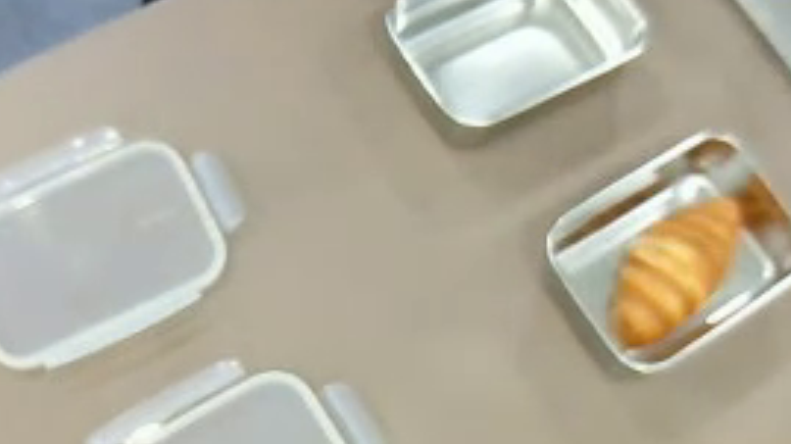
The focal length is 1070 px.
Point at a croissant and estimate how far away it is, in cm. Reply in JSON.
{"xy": [683, 254], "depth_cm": 72.5}
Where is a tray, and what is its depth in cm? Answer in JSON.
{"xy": [707, 166], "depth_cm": 78.0}
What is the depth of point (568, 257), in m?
0.770
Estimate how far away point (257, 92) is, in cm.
81.7
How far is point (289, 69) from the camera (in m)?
0.825
